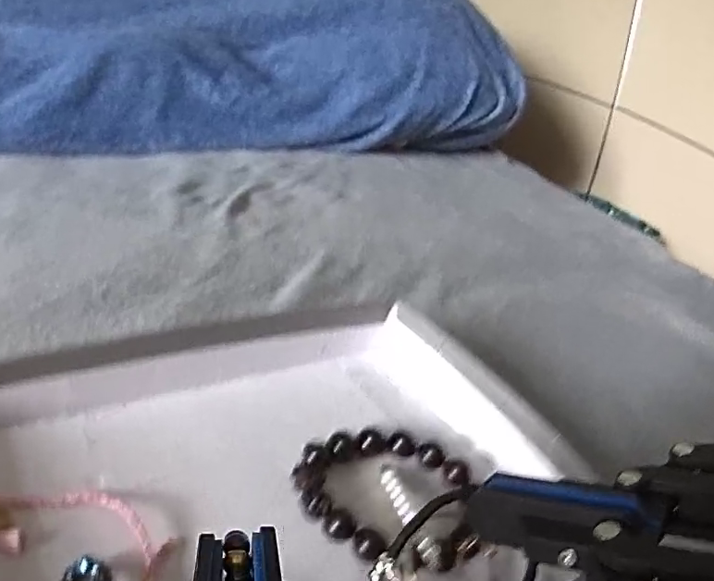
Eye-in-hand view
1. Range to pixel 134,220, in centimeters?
about 46 centimeters
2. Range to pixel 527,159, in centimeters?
about 169 centimeters
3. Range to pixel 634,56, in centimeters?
about 132 centimeters
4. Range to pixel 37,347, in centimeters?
about 29 centimeters
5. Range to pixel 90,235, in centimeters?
about 42 centimeters
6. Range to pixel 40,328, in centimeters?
about 30 centimeters
